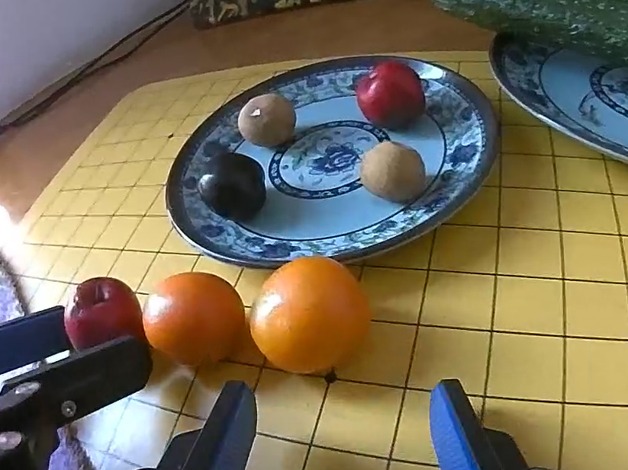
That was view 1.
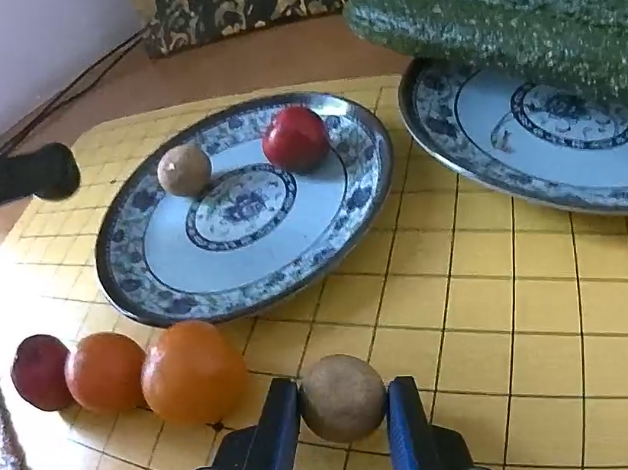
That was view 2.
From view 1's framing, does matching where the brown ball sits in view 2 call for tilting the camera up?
yes
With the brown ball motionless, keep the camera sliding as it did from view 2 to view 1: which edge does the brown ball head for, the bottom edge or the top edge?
the top edge
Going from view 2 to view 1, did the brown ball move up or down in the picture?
up
